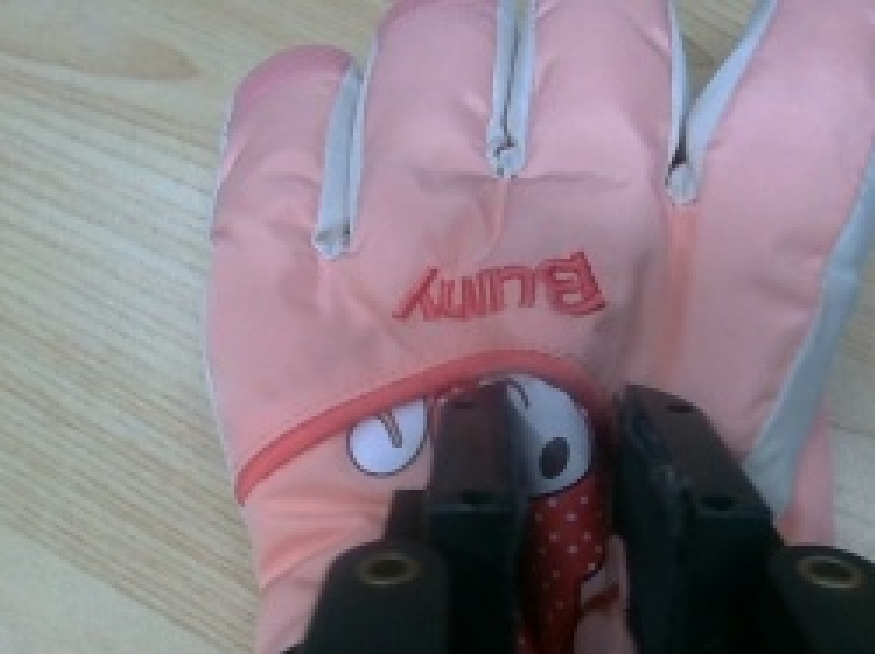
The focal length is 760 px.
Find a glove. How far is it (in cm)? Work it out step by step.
Position in the image: (502, 218)
Opposite edges: (208, 327), (841, 327)
Size in pixels = 841 - 208 = 633 px
Physical size: about 8.4 cm
Distance = focal length * physical size / size in pixels = 760 * 8.4 / 633 = 10.1 cm
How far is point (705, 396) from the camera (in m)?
0.102
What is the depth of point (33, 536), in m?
0.124
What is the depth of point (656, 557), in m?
0.081
